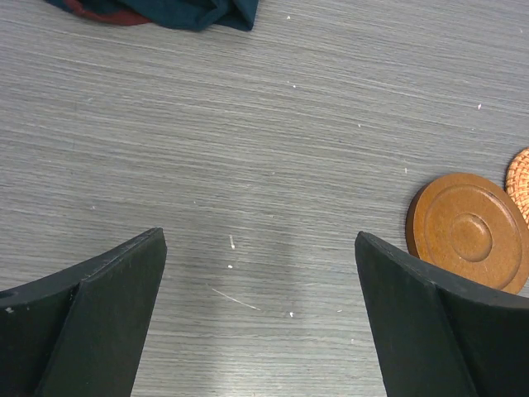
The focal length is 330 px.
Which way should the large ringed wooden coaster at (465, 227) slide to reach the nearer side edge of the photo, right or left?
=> right
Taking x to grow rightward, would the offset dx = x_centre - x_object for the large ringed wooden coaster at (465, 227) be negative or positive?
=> negative
